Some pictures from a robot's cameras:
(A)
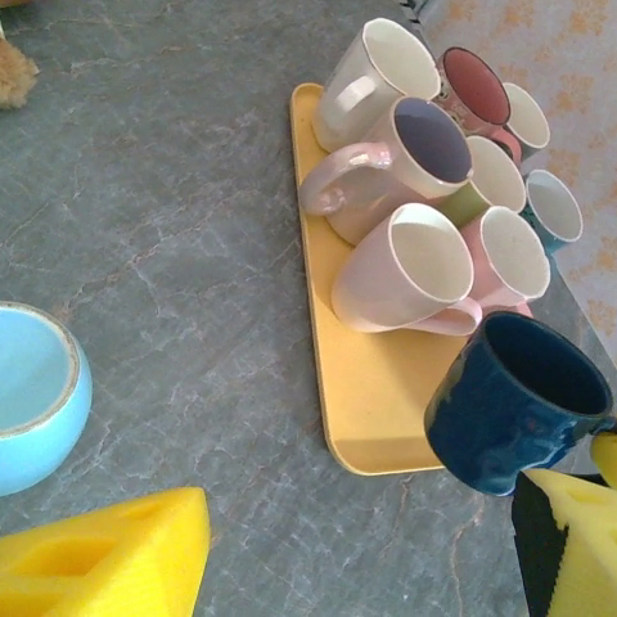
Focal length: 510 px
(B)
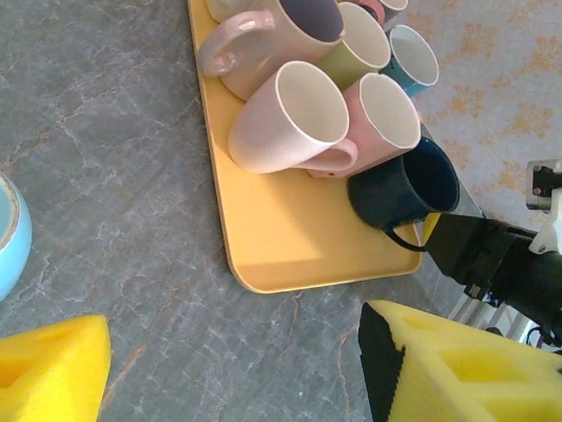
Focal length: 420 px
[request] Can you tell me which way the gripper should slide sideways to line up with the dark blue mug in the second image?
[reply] right
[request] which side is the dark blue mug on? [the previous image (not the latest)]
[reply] right
